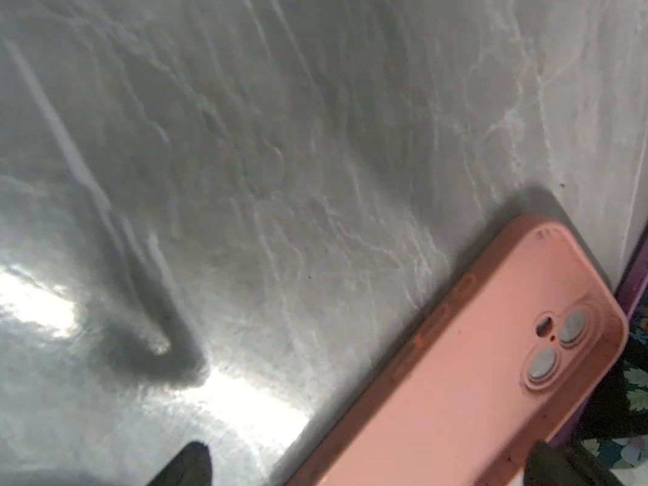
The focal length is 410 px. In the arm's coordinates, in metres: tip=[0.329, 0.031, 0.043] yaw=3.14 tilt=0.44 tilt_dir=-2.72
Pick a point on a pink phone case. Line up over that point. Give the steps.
Pink phone case: pixel (417, 434)
Where the gripper would land: (324, 383)
Error right in the picture ≈ 0.033 m
Error up in the picture ≈ -0.030 m
Picture right, in the arm's axes = (cos(yaw), sin(yaw)) = (cos(3.14), sin(3.14)) = (-1.000, 0.002)
Picture up, in the arm's axes = (-sin(yaw), cos(yaw)) = (-0.002, -1.000)
Move = error right · picture right + error up · picture up = 0.033 · (-1.000, 0.002) + (-0.030) · (-0.002, -1.000) = (-0.033, 0.030) m
Target = tip + move = (0.329, 0.031) + (-0.033, 0.030) = (0.296, 0.061) m
Distance to move = √((-0.033)² + 0.030²) = 0.045 m
Lined up already (within 0.02 m)? 0.045 ≥ 0.02, so no
